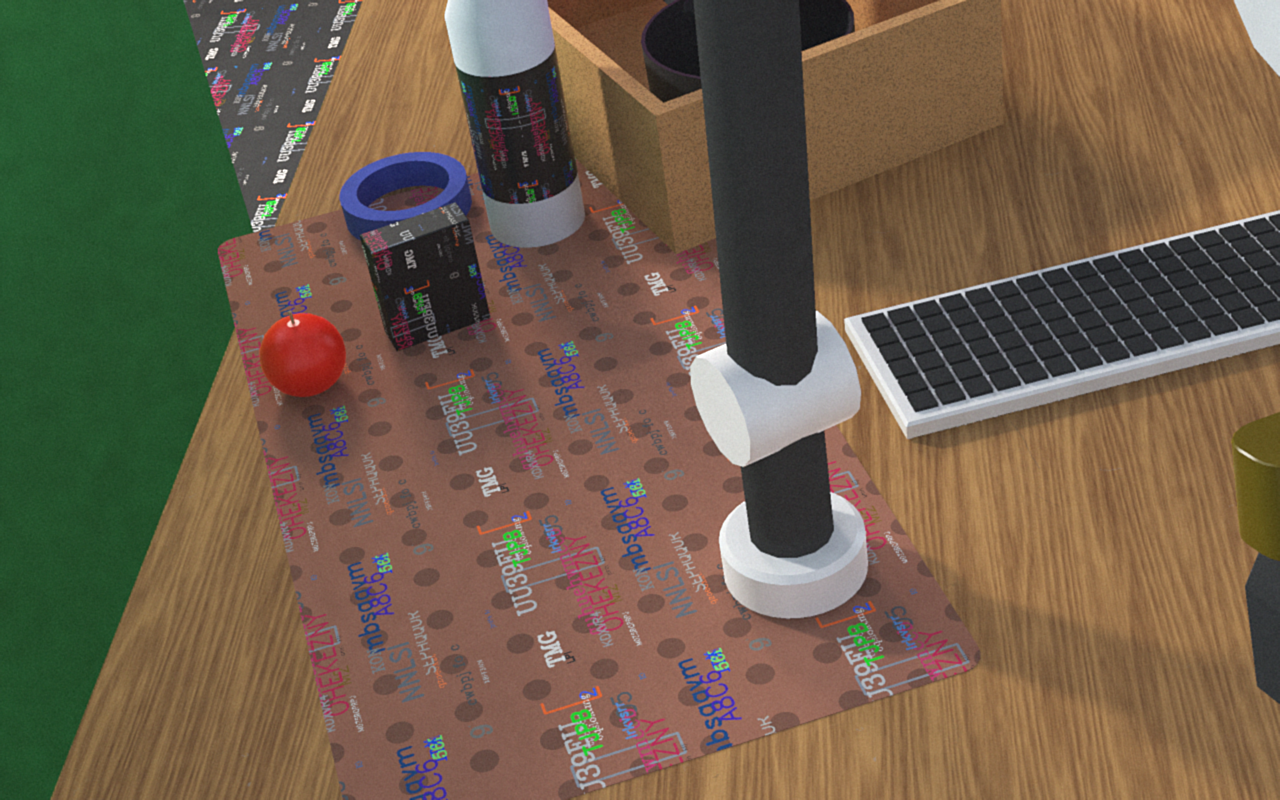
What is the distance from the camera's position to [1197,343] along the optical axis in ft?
4.201

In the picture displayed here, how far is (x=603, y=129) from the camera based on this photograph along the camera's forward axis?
151.6 centimetres

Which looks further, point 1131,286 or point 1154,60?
point 1154,60

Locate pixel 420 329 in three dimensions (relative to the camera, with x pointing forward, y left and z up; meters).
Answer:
(1.418, 0.160, 0.052)

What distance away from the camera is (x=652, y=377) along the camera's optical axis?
1354mm

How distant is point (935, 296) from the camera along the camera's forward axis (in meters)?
1.362

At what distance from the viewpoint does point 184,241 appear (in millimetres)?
2284

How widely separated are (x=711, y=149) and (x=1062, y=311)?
0.435 metres

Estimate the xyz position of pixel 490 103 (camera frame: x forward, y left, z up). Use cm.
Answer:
(143.3, 11.0, 21.9)

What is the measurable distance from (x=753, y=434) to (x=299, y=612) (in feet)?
1.099

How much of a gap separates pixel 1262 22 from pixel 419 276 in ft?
2.933

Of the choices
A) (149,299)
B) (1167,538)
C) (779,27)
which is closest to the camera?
(779,27)

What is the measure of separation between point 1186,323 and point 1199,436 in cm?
10.2

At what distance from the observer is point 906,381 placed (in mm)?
1285

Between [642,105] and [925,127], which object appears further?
[925,127]

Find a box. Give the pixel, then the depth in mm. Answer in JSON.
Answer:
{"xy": [426, 276], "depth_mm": 1396}

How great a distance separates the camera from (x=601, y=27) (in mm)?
1783

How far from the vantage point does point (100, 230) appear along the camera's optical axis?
2.043 m
